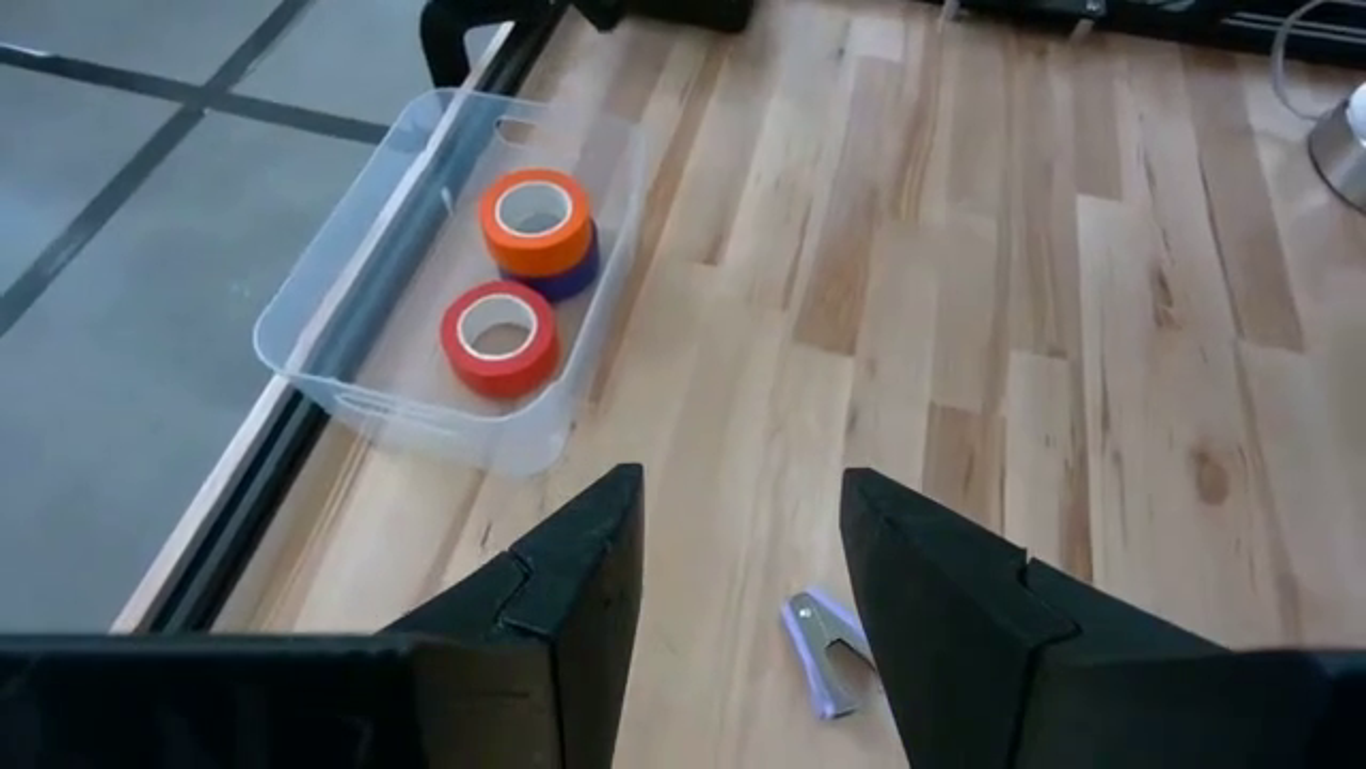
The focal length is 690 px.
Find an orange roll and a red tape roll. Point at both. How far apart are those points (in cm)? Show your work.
Orange roll: at (534, 206), depth ~ 40.5 cm
Red tape roll: at (500, 302), depth ~ 39.0 cm
Difference in the image plane ~ 6.0 cm
Depth difference = 40.5 - 39.0 = 1.5 cm
Straight-line distance = sqrt(difference in the image plane**2 + depth difference**2) = sqrt(6.0**2 + 1.5**2) = 6.2 cm
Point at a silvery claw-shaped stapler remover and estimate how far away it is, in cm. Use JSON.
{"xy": [822, 626], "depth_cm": 32.0}
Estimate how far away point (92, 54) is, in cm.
185.9
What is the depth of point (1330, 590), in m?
0.347
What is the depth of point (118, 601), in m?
1.128
